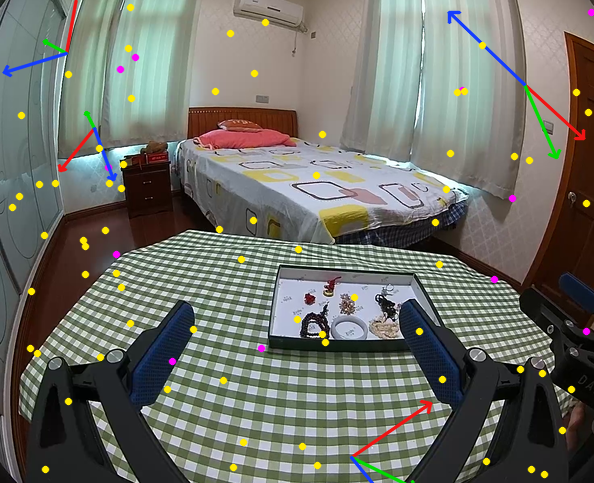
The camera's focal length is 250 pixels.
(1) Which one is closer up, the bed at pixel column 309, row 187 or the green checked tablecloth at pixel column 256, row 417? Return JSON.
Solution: {"value": "green checked tablecloth"}
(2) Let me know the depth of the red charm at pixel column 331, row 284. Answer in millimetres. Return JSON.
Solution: {"value_mm": 544}
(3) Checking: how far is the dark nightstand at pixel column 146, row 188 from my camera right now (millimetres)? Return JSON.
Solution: {"value_mm": 1881}
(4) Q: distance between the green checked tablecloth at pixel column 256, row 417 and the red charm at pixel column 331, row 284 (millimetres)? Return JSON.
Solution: {"value_mm": 332}
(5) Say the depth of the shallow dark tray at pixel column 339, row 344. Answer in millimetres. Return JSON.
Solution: {"value_mm": 379}
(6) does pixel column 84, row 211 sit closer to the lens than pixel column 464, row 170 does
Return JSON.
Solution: {"value": false}
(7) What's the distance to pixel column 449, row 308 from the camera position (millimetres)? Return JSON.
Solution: {"value_mm": 494}
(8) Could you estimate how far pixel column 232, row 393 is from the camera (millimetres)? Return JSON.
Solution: {"value_mm": 305}
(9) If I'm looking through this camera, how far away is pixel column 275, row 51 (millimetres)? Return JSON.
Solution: {"value_mm": 2333}
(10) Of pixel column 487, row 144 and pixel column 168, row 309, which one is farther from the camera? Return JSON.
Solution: {"value": "pixel column 487, row 144"}
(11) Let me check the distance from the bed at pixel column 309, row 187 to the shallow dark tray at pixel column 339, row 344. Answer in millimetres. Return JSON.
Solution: {"value_mm": 743}
